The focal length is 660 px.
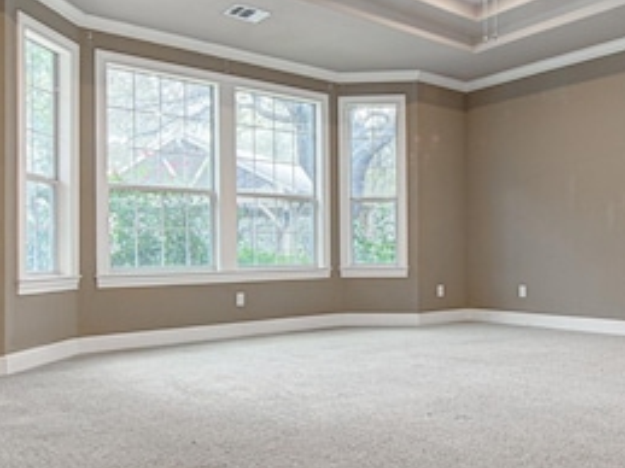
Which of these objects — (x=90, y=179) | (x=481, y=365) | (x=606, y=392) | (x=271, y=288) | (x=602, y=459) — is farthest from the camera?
(x=271, y=288)

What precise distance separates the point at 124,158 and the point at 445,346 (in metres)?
3.10

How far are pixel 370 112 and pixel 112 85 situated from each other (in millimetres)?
2702

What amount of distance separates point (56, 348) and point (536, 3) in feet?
15.5

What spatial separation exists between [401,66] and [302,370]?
12.2 ft

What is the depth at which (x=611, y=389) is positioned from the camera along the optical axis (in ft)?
11.6

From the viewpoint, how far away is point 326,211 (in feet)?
22.6

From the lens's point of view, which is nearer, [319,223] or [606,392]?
[606,392]

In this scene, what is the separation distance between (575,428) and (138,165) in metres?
4.21

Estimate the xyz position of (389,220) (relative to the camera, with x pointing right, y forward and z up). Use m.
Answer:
(0.86, 7.08, 0.14)

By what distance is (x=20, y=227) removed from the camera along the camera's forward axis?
15.3 feet

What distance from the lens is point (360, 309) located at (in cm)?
701

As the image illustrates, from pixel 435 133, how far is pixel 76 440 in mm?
5336

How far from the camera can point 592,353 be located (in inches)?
190

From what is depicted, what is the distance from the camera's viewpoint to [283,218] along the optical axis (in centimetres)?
668

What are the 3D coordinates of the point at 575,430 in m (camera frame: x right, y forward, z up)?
(1.15, 2.74, -0.86)

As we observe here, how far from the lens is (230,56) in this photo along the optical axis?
6.28 meters

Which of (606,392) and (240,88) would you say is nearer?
(606,392)

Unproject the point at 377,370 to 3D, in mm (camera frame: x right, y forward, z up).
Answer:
(449, 4326, -910)

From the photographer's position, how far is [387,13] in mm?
5615

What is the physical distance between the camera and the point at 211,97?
6.23 m

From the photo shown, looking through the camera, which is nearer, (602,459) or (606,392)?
(602,459)

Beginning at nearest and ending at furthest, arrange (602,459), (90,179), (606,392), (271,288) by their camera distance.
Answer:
(602,459) → (606,392) → (90,179) → (271,288)
